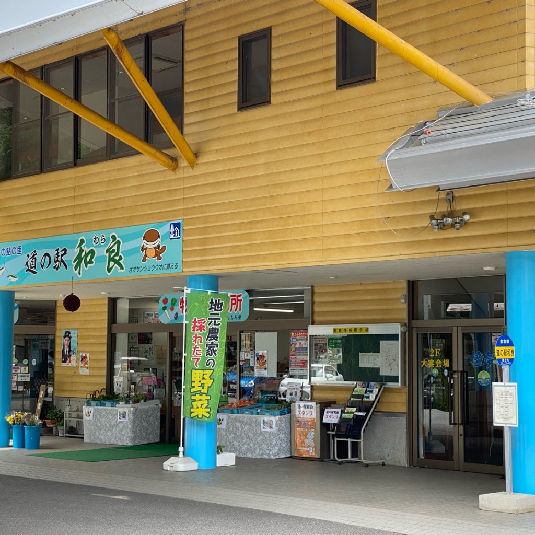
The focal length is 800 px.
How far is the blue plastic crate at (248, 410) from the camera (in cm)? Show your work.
Edge pixels: (238, 409), (259, 409)
True size ≈ 33.9 cm
Apparent size = 259 - 238 = 21 px
Depth = focal length × true size / apparent size = 800 × 33.9 / 21 = 1291.4 cm
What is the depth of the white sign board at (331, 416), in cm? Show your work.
Edge pixels: (323, 416), (340, 416)
True size ≈ 27.2 cm
Apparent size = 340 - 323 = 17 px
Depth = focal length × true size / apparent size = 800 × 27.2 / 17 = 1280.0 cm
